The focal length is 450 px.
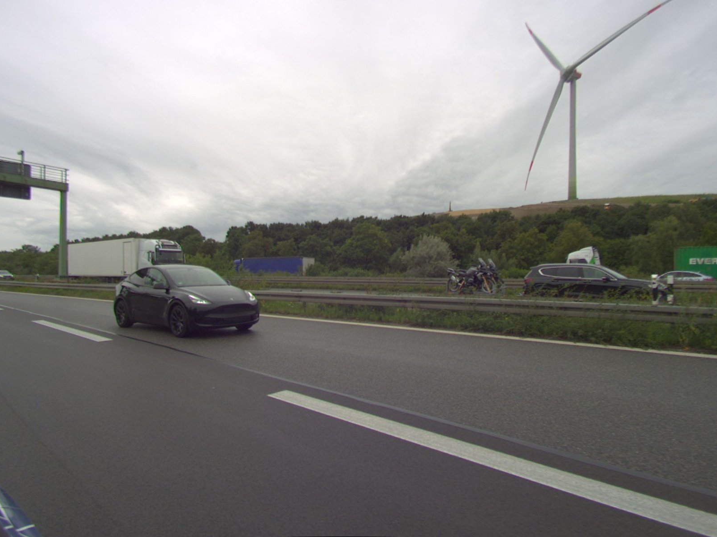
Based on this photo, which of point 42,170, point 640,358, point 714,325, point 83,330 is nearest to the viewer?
point 640,358

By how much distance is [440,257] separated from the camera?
103 feet

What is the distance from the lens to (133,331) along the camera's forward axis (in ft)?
35.6

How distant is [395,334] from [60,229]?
2945 cm

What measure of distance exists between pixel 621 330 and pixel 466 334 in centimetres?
297

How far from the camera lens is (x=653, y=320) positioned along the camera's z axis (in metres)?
8.64

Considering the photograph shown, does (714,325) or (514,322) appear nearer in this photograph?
(714,325)

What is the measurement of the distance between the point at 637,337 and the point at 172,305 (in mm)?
10099

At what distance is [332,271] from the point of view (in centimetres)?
3950

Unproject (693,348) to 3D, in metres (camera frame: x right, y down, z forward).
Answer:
(5.86, 1.36, 8.02)

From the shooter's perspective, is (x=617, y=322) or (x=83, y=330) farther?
(x=83, y=330)

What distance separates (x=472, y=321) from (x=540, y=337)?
1.58 metres

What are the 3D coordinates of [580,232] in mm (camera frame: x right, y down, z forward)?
(31768, -4929, 65123)

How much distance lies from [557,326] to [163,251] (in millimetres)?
32979

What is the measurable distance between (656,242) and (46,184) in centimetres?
8386

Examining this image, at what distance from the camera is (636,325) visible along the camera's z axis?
880 centimetres

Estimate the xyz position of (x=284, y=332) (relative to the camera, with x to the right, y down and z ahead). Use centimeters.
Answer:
(-175, 148, 1057)

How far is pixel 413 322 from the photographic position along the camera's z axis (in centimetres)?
1150

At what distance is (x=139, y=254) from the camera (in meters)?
34.4

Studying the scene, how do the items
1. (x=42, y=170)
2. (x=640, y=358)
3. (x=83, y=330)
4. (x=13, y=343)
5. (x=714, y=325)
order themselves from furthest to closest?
(x=42, y=170) → (x=83, y=330) → (x=13, y=343) → (x=714, y=325) → (x=640, y=358)

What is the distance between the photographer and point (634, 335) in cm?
850

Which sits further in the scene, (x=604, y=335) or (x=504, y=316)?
(x=504, y=316)

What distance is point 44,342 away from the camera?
30.2ft
